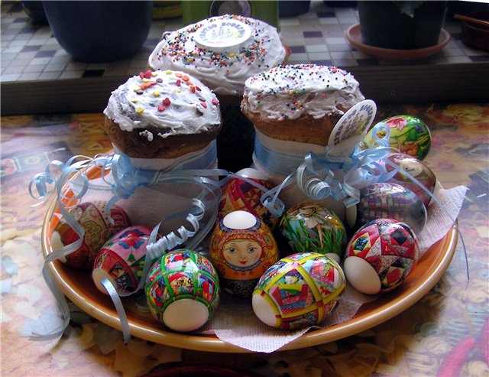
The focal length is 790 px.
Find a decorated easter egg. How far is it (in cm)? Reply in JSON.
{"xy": [299, 290], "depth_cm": 48.3}
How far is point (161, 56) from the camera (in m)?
0.621
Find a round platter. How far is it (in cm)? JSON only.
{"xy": [209, 342], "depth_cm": 48.3}
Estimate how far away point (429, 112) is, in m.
0.791
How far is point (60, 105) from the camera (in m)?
0.821
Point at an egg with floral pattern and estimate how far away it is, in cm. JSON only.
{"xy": [182, 290], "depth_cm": 48.3}
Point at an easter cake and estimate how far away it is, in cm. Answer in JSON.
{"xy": [225, 71], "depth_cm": 59.5}
